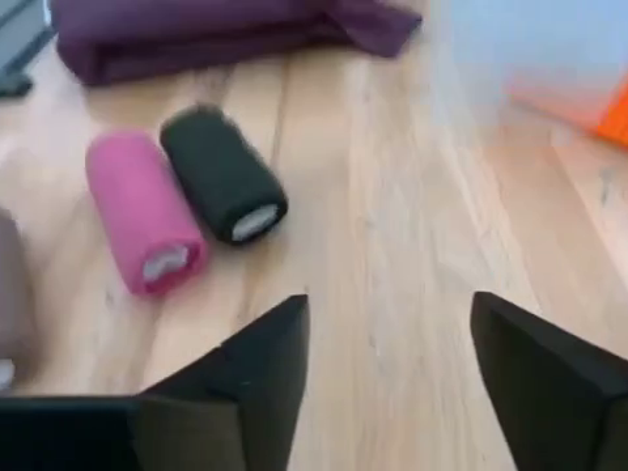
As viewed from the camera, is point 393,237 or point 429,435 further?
point 393,237

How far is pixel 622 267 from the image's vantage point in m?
0.21

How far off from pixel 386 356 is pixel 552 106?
234mm

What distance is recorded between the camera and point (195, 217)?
9.80 inches

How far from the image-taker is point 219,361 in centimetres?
7.0

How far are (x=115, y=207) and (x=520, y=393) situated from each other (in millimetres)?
202

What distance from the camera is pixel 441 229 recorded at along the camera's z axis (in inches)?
9.15

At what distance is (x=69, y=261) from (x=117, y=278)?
0.103 feet

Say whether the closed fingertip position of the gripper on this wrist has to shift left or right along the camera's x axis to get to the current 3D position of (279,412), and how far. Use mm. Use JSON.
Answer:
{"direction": "left", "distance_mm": 26}

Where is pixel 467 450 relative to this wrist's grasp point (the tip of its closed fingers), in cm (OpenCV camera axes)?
(4.0, 6.4, 5.1)

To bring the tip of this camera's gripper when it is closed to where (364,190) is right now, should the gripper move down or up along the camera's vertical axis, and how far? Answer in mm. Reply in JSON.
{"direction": "up", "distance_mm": 47}

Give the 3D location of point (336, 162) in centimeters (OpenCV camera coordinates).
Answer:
(1.5, -4.7, 27.5)

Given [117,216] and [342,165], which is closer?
[117,216]

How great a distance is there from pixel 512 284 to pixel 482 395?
61 mm

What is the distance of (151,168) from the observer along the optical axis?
0.779 feet

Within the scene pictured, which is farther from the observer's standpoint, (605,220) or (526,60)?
(526,60)

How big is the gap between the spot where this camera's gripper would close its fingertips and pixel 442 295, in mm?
107

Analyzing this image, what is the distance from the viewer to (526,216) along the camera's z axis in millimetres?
233

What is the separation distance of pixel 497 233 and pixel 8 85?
0.38m

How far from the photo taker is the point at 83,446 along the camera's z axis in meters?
0.04

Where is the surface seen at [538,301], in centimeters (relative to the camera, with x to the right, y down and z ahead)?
(10.9, 3.2, 19.8)

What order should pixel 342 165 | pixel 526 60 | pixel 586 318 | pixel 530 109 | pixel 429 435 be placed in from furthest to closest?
pixel 526 60, pixel 530 109, pixel 342 165, pixel 586 318, pixel 429 435

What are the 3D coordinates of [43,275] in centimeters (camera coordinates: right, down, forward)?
(-14.0, 2.1, 23.2)

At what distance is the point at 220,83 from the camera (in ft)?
1.14

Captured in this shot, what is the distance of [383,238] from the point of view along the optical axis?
0.23 meters

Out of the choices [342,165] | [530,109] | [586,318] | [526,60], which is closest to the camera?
[586,318]

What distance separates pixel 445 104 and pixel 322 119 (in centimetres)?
9.3
